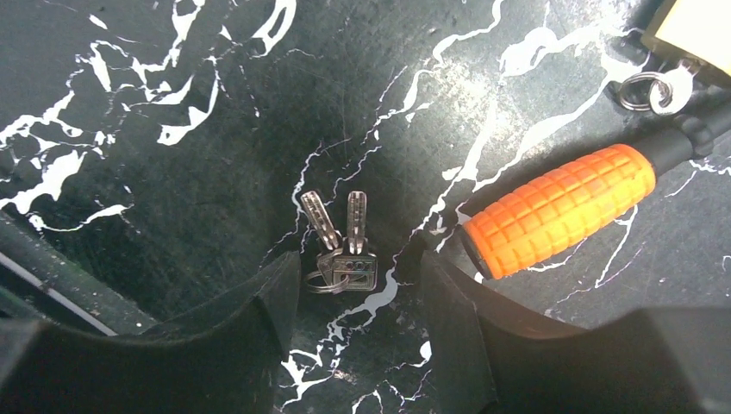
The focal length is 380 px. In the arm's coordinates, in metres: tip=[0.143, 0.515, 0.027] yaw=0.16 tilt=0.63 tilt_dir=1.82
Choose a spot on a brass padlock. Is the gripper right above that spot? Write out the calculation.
Brass padlock: pixel (689, 29)
Spot straight below the gripper: (347, 253)
Error right in the picture ~ 0.110 m
Error up in the picture ~ 0.079 m
Picture right, in the arm's axes = (cos(yaw), sin(yaw)) = (cos(0.16), sin(0.16)) = (0.987, 0.159)
Picture up, in the arm's axes = (-sin(yaw), cos(yaw)) = (-0.159, 0.987)
Move = error right * picture right + error up * picture up = 0.110 * (0.987, 0.159) + 0.079 * (-0.159, 0.987) = (0.096, 0.095) m
New position = tip + move = (0.143, 0.515) + (0.096, 0.095) = (0.239, 0.610) m
Distance to move = sqrt(0.096**2 + 0.095**2) = 0.135 m
Lined up (within 0.02 m)? 0.135 >= 0.02, so no
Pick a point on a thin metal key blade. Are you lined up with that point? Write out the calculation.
Thin metal key blade: pixel (315, 210)
Spot straight below the gripper: (347, 253)
Error right in the picture ~ -0.012 m
Error up in the picture ~ 0.017 m
Picture right, in the arm's axes = (cos(yaw), sin(yaw)) = (cos(0.16), sin(0.16)) = (0.987, 0.159)
Picture up, in the arm's axes = (-sin(yaw), cos(yaw)) = (-0.159, 0.987)
Move = error right * picture right + error up * picture up = -0.012 * (0.987, 0.159) + 0.017 * (-0.159, 0.987) = (-0.015, 0.015) m
New position = tip + move = (0.143, 0.515) + (-0.015, 0.015) = (0.128, 0.530) m
Distance to move = sqrt((-0.015)**2 + 0.015**2) = 0.021 m
Lined up (within 0.02 m)? 0.021 >= 0.02, so no
